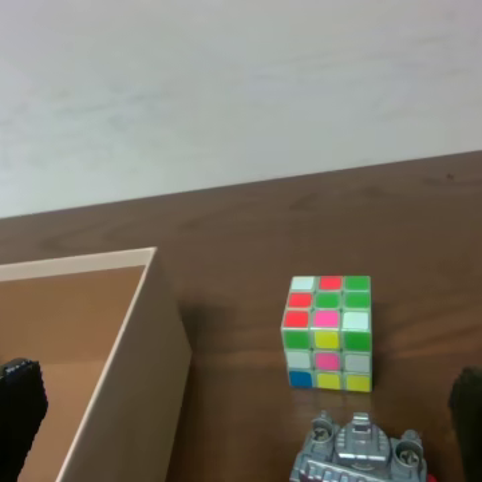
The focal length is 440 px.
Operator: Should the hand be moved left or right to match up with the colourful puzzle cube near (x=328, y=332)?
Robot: right
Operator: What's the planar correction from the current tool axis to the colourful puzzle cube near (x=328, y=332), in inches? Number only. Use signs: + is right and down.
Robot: 2.0, 3.6
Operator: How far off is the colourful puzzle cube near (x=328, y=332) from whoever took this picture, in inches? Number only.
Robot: 10.4
